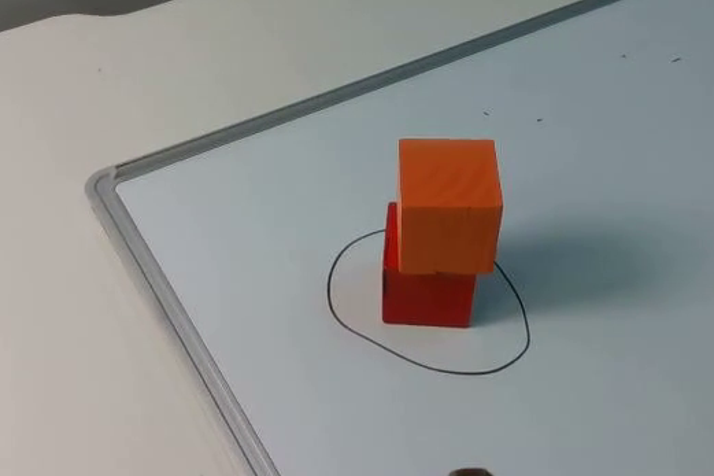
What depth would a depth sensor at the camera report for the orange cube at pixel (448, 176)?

approx. 41.1 cm

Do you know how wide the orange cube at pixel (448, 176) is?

approx. 4.9 cm

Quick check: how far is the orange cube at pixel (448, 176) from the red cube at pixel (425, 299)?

approx. 7.9 cm

